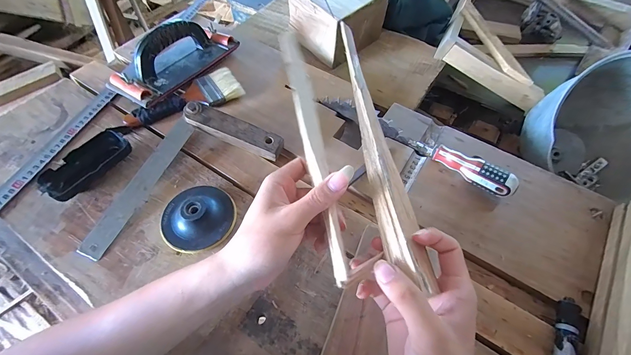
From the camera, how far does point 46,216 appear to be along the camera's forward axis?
37.2 centimetres

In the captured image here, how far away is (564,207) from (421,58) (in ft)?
1.293

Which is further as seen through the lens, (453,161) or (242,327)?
(453,161)

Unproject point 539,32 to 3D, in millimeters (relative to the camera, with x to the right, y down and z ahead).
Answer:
(586, -379, 754)

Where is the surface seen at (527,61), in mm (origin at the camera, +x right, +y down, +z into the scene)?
(539, -295, 730)

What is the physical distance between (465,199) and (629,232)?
18.0 cm

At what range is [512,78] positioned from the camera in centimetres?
57.0

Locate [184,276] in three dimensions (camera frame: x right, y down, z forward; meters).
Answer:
(-0.108, 0.081, 0.236)

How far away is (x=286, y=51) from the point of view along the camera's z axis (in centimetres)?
34.1

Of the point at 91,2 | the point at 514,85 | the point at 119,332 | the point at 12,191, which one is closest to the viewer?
the point at 119,332

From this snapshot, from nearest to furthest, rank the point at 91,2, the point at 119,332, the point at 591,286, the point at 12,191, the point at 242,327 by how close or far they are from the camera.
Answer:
the point at 119,332
the point at 242,327
the point at 591,286
the point at 12,191
the point at 91,2

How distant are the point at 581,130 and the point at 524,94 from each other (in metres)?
0.133

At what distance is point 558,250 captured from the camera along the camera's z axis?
1.191 ft

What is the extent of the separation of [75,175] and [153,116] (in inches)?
5.26

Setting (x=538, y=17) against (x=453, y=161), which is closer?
(x=453, y=161)

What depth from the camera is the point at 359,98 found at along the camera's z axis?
12.53 inches

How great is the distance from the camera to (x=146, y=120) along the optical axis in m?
0.452

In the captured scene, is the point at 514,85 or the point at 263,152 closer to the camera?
the point at 263,152

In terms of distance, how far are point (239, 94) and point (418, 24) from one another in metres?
0.469

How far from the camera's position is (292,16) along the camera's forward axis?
0.597 meters

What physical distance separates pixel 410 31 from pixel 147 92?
1.899 feet

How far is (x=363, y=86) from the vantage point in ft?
1.104

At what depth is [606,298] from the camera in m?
0.315
